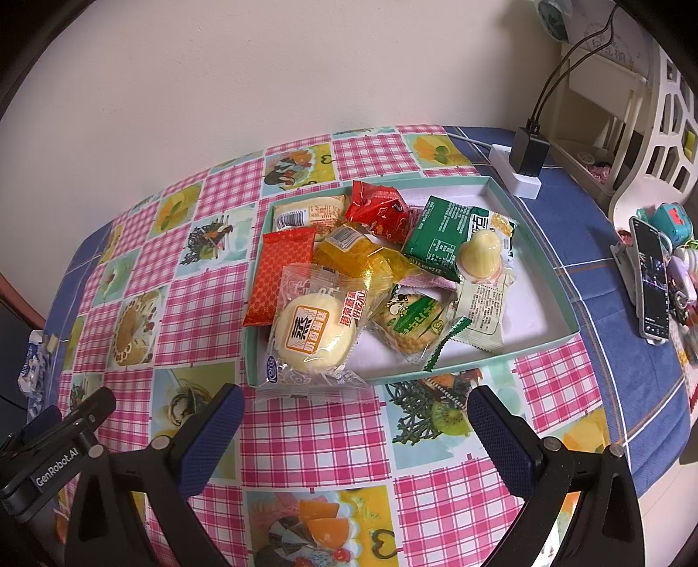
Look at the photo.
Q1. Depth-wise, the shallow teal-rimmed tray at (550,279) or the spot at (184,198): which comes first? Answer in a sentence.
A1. Of the shallow teal-rimmed tray at (550,279) and the spot at (184,198), the lower depth value goes to the shallow teal-rimmed tray at (550,279).

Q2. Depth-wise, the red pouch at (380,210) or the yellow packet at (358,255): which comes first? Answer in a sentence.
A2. Of the red pouch at (380,210) and the yellow packet at (358,255), the lower depth value goes to the yellow packet.

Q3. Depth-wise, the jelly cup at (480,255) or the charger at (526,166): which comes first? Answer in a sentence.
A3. Of the jelly cup at (480,255) and the charger at (526,166), the lower depth value goes to the jelly cup.

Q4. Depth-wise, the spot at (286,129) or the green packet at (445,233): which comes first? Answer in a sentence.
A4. Of the spot at (286,129) and the green packet at (445,233), the lower depth value goes to the green packet at (445,233).

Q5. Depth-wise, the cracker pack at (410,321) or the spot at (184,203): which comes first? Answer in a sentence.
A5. Of the cracker pack at (410,321) and the spot at (184,203), the lower depth value goes to the cracker pack at (410,321).

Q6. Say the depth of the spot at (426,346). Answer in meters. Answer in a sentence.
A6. From the lens, the spot at (426,346) is about 0.198 m away.

